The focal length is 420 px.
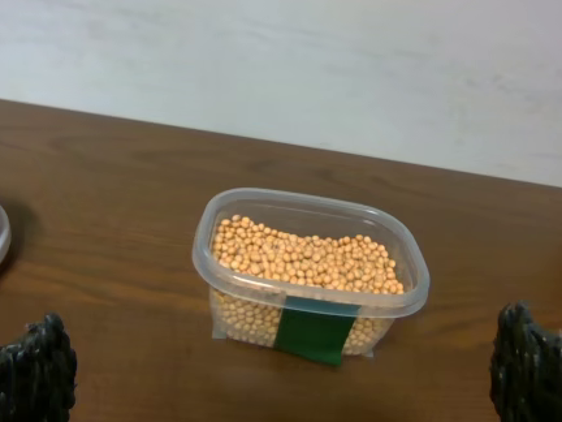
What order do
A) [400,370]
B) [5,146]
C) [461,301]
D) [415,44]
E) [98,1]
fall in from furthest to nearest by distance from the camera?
1. [415,44]
2. [98,1]
3. [5,146]
4. [461,301]
5. [400,370]

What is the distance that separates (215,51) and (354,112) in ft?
0.691

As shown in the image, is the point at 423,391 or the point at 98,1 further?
the point at 98,1

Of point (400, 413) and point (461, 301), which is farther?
point (461, 301)

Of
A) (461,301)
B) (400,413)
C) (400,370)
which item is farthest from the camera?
(461,301)

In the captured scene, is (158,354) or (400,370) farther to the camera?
(400,370)

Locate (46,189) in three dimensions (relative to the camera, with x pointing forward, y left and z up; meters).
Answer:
(0.423, 0.239, 0.022)

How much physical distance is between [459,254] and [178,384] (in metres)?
0.320

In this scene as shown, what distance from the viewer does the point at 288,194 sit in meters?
0.343

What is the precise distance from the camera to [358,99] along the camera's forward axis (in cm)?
59.5

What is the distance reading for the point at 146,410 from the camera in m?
0.248

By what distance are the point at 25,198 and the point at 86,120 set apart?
0.208 meters

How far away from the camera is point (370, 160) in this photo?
62.1cm

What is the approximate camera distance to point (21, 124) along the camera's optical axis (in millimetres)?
540

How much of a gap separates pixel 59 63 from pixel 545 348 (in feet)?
2.071

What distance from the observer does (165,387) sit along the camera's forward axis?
26.3 cm

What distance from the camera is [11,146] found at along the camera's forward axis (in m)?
0.486

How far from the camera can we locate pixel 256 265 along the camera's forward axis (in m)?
0.291

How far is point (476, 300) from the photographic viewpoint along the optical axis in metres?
0.389

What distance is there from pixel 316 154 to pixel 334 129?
48 millimetres

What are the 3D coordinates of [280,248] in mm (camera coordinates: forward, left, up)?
(315, 1, -27)

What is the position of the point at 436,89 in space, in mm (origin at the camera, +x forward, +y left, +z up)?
(590, -217, 170)

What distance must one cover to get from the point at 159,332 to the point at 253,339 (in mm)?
67
